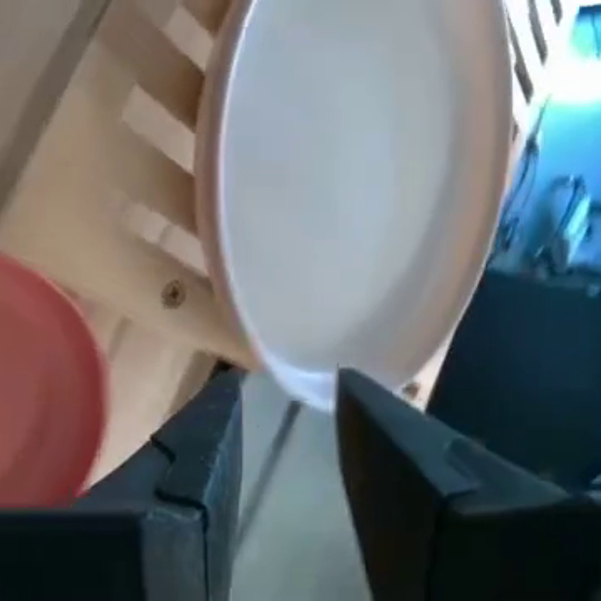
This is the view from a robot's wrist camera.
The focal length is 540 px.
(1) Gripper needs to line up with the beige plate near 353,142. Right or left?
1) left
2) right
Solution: 2)
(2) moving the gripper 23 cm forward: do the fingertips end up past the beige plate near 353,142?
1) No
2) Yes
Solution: 2)
